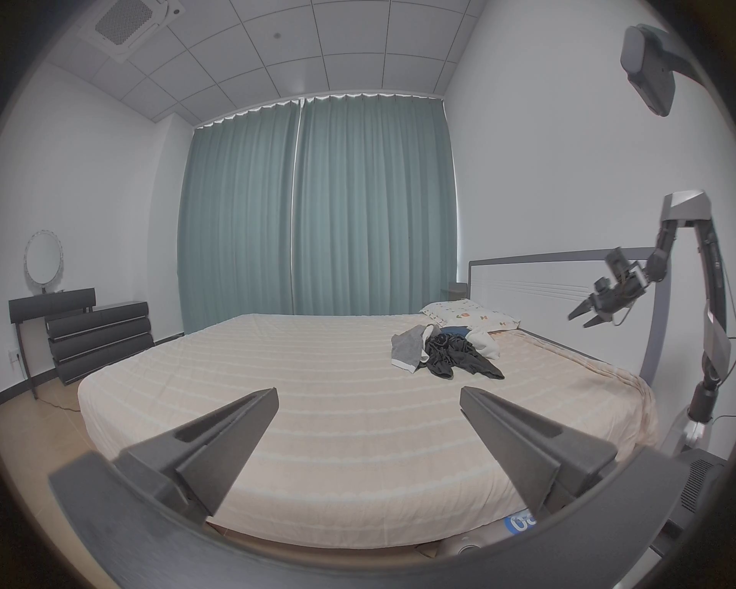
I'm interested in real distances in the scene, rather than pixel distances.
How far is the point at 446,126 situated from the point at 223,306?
129.86 inches

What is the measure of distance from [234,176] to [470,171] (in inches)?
98.40

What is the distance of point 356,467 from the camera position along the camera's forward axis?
0.971ft

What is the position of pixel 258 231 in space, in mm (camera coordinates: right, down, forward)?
(-1148, -664, 1904)

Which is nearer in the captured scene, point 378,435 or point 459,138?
point 378,435

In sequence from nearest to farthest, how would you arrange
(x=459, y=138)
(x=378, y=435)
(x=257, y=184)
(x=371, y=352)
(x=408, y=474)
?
(x=408, y=474) → (x=378, y=435) → (x=371, y=352) → (x=459, y=138) → (x=257, y=184)

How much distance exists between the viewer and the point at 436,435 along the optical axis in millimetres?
368

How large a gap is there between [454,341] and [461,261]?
1.311 metres

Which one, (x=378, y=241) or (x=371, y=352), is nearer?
(x=371, y=352)

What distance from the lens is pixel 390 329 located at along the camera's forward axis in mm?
1237

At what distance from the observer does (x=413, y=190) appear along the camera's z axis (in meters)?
1.876

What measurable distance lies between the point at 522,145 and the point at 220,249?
9.354 ft

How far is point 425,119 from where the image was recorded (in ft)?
5.788

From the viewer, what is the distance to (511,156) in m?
0.946

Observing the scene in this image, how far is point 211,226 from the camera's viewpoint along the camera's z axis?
188.6cm

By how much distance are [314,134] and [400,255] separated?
5.424 ft

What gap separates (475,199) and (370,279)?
1.225 meters

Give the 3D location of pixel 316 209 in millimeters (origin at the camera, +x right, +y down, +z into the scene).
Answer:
(-509, -861, 1889)

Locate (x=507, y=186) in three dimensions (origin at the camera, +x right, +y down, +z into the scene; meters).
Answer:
(0.933, -0.716, 1.051)

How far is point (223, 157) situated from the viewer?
1.789 meters

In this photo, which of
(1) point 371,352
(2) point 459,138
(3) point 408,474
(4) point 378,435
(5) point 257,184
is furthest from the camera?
(5) point 257,184

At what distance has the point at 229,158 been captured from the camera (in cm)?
179.4

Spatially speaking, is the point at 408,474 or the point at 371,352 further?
the point at 371,352
